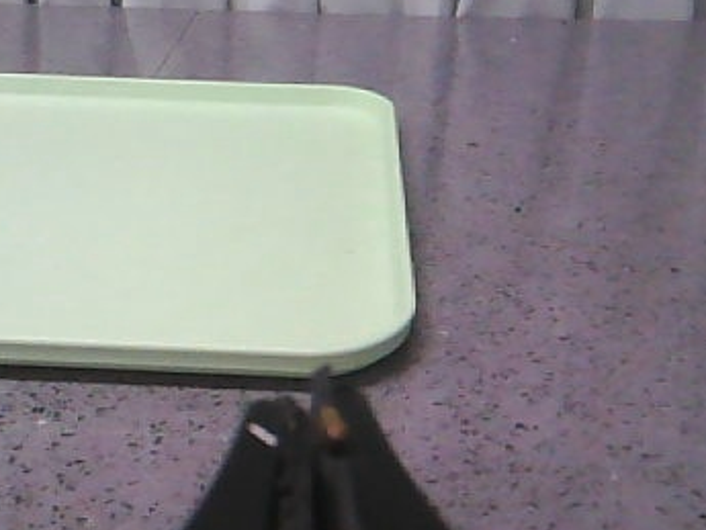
Find the distance between the table near (662, 240) and the tray near (27, 346). (in centimeters) Leave out the unit.
24.2
From the camera, how far is the tray near (27, 346), in centimeters? Leave out the unit.
29.0
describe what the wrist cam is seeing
A pale green tray with rounded corners lies on a speckled purple surface and runs off the left edge of the view. The dark gripper tips poke in at the bottom, out of focus. A strip of something whitish with vertical lines runs along the top edge.
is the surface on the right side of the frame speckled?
Yes, it has lots of small dark specks.
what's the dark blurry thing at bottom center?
the gripper's fingertips
So how far away from us is point (35, 443) in this picture, in centimeters? Leave out the unit.
27.0
What's the distance from my viewpoint to the table near (662, 240), in centimeters? Leave out the unit.
40.0
